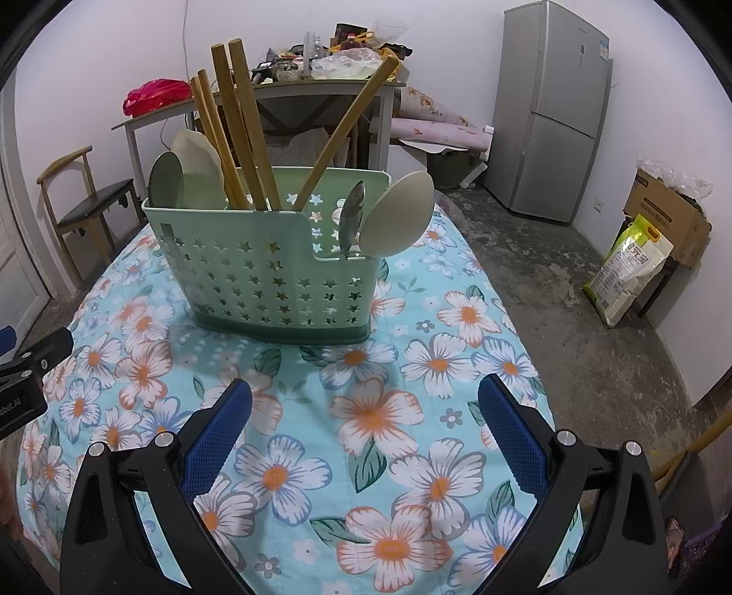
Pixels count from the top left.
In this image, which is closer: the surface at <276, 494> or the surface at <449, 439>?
The surface at <276, 494>.
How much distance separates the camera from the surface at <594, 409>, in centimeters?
69.4 centimeters.
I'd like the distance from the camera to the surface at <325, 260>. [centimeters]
18.1 centimeters.
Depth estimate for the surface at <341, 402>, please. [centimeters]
20.7 centimeters.
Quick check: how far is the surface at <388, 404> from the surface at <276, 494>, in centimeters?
10.8 centimeters.
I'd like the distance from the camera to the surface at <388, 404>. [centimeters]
20.7 centimeters.
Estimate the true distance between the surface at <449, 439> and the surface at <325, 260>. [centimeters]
15.7 centimeters.
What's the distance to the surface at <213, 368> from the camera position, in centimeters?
21.5 centimeters.
